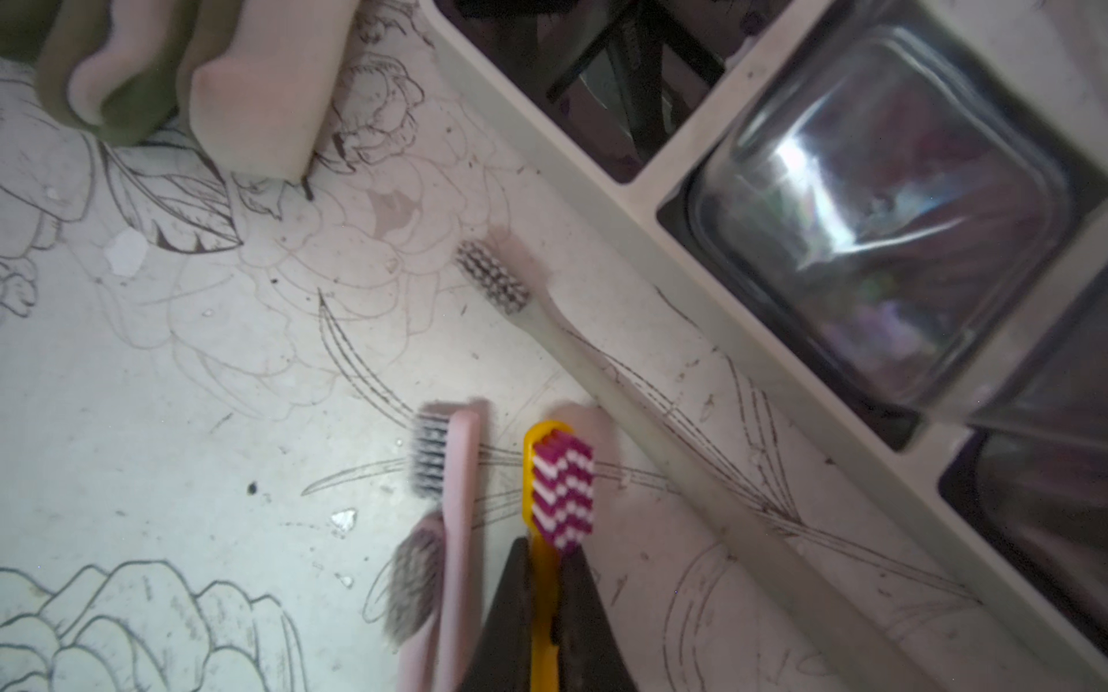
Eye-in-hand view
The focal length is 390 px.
Input: Tell me how wide the grey brush at column 421, row 551 is. Report lengths in centimetres. Number only.
Output: 1.2
Input: distance from camera to the grey toothbrush at column 871, row 664? Report lengths in centimetres. Number only.
Output: 9.1
